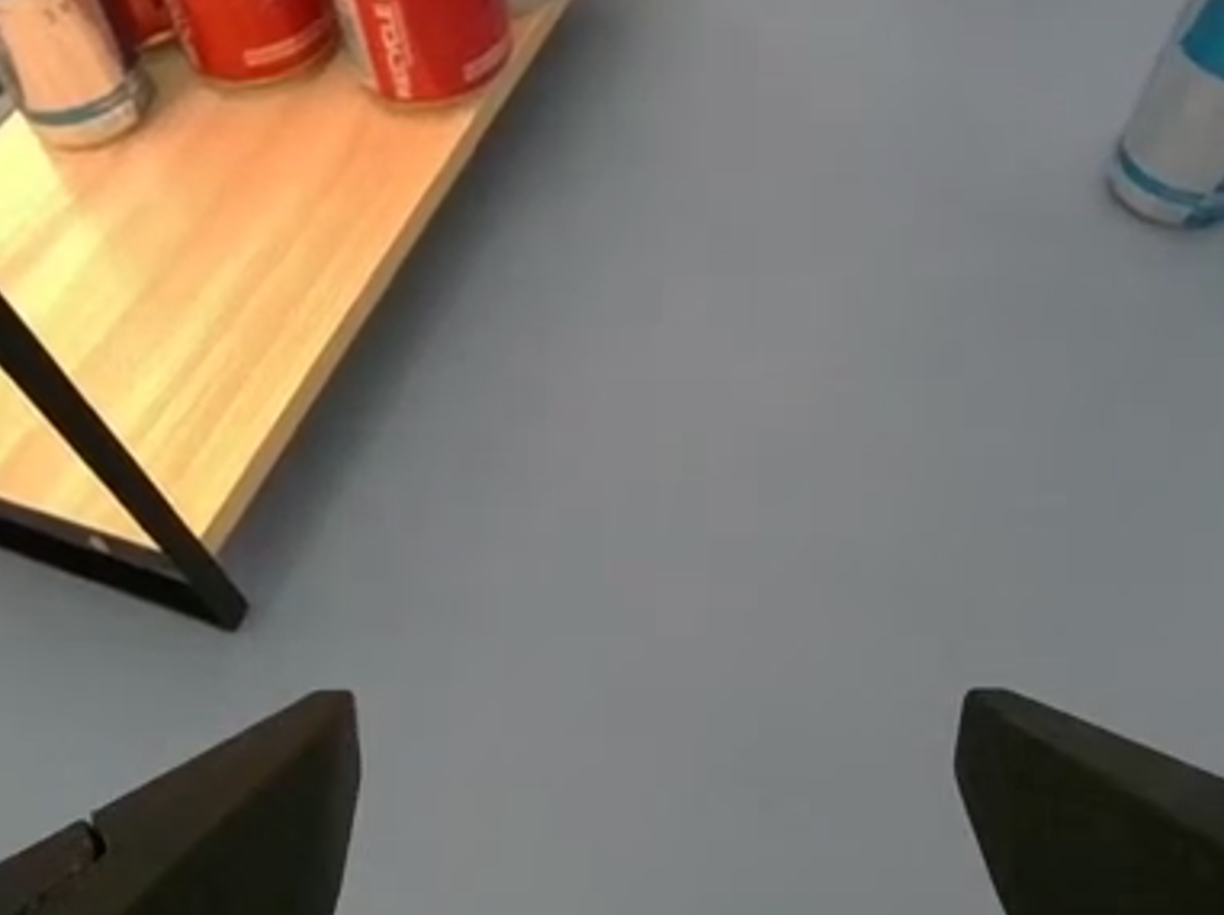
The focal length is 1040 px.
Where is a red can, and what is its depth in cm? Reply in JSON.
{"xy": [419, 14], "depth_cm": 37.2}
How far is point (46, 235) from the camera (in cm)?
38.1
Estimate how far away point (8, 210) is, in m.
0.390
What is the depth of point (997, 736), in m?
0.098
